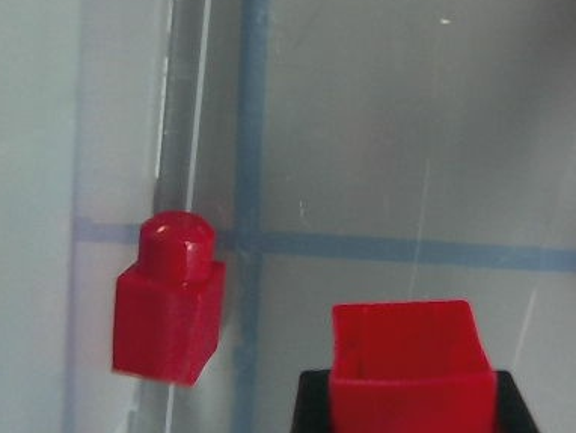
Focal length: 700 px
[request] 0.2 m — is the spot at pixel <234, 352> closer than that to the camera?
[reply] No
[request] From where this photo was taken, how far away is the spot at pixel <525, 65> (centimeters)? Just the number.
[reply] 25.1
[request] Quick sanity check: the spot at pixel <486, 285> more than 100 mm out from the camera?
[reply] Yes
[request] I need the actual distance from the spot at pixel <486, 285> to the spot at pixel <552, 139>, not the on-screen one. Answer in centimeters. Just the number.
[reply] 6.5
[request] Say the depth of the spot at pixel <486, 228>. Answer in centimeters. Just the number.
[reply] 27.2
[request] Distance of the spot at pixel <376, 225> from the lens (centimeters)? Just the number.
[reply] 27.5
